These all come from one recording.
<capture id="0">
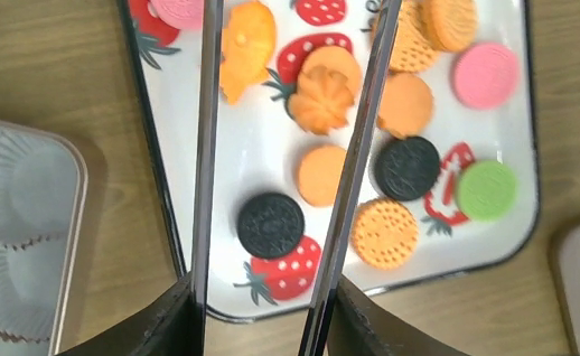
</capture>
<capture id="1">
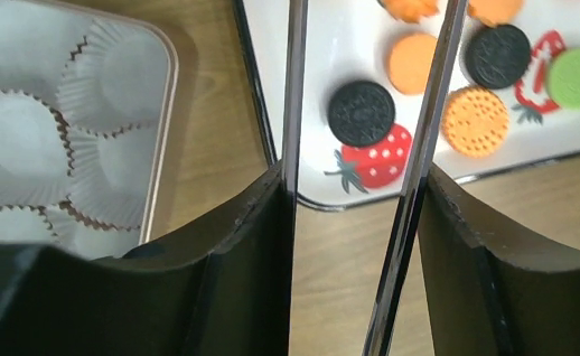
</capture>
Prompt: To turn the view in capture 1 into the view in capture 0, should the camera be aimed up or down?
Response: Up.

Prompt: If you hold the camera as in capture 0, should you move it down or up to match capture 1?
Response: Down.

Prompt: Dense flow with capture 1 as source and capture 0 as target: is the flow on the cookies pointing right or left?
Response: Left.

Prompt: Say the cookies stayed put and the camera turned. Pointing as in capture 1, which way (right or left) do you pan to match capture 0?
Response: Right.

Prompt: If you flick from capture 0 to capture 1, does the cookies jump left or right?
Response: Right.

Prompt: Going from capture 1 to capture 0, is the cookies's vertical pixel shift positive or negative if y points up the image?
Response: Negative.

